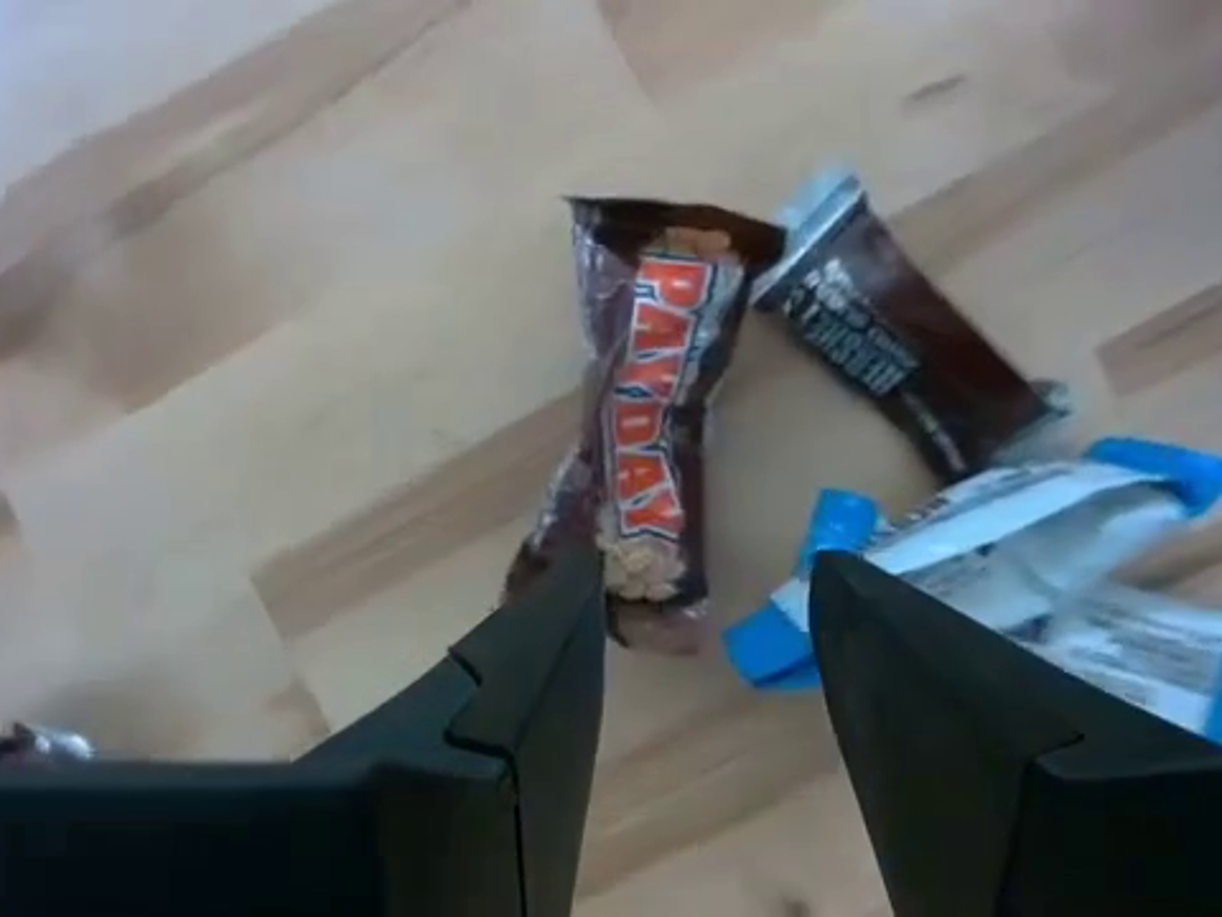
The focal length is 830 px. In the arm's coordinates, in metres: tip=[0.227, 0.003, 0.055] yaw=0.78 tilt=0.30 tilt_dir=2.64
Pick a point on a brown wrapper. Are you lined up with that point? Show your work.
Brown wrapper: pixel (655, 459)
Spot straight below the gripper: (730, 517)
Error right in the image ≈ -0.014 m
Error up in the image ≈ 0.015 m
Image right, in the arm's axes = (cos(yaw), sin(yaw)) = (cos(0.78), sin(0.78)) = (0.711, 0.703)
Image up, in the arm's axes = (-sin(yaw), cos(yaw)) = (-0.703, 0.711)
Move = error right * image right + error up * image up = -0.014 * (0.711, 0.703) + 0.015 * (-0.703, 0.711) = (-0.020, 0.001) m
Target = tip + move = (0.227, 0.003) + (-0.020, 0.001) = (0.207, 0.004) m
Distance to move = sqrt((-0.020)^2 + 0.001^2) = 0.02002 m
Lined up (within 0.02 m)? 0.02002 >= 0.02, so no
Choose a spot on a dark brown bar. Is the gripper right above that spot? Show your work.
Dark brown bar: pixel (899, 350)
Spot straight below the gripper: (730, 517)
Error right in the image ≈ 0.032 m
Error up in the image ≈ 0.036 m
Image right, in the arm's axes = (cos(yaw), sin(yaw)) = (cos(0.78), sin(0.78)) = (0.711, 0.703)
Image up, in the arm's axes = (-sin(yaw), cos(yaw)) = (-0.703, 0.711)
Move = error right * image right + error up * image up = 0.032 * (0.711, 0.703) + 0.036 * (-0.703, 0.711) = (-0.003, 0.048) m
Target = tip + move = (0.227, 0.003) + (-0.003, 0.048) = (0.224, 0.051) m
Distance to move = sqrt((-0.003)^2 + 0.048^2) = 0.048 m
Lined up (within 0.02 m)? 0.048 >= 0.02, so no
